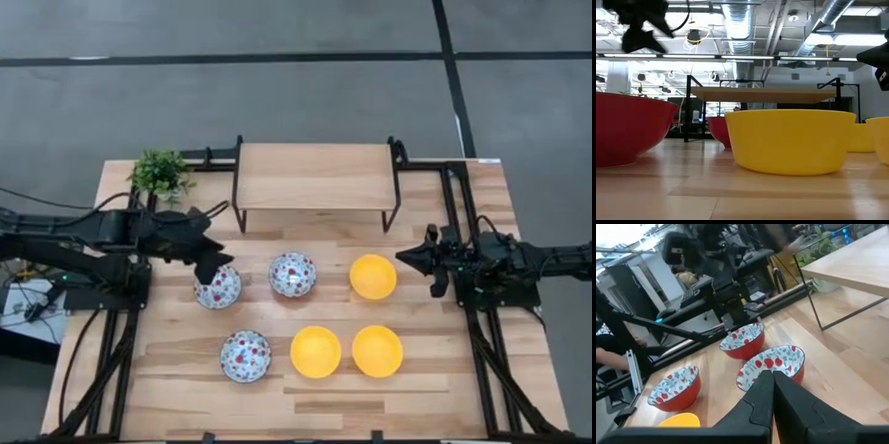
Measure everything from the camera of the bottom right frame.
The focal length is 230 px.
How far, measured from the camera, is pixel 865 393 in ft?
1.006

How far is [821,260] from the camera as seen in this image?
0.441 m

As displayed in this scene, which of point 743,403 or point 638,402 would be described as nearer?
point 743,403

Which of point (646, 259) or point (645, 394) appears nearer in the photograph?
point (645, 394)

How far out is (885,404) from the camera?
0.909 feet

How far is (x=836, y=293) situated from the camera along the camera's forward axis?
2.169ft

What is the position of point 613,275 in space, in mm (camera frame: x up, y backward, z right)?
(846, -3344, -1851)

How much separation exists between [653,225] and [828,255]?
4783 mm

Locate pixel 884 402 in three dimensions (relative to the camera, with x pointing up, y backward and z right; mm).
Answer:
(-87, -280, 180)

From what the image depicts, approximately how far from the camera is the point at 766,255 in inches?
47.48

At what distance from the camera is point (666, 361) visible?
2.558ft

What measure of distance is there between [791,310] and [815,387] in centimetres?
37.4

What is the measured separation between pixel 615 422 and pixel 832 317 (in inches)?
23.67

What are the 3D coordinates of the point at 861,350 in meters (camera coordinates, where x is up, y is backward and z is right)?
(-0.029, -0.390, 0.207)

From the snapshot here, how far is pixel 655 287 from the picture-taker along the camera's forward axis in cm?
434.7

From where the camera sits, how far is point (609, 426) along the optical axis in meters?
2.591

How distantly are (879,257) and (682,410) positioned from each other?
43.9 centimetres

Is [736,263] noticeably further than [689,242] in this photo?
Yes

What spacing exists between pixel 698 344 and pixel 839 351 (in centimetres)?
48.7

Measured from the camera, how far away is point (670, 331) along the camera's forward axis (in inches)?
29.44

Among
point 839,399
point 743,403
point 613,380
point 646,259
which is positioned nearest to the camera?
point 743,403

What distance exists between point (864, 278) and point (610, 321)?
2.326 ft

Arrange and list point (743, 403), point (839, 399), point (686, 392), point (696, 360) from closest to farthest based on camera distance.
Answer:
point (743, 403)
point (839, 399)
point (686, 392)
point (696, 360)
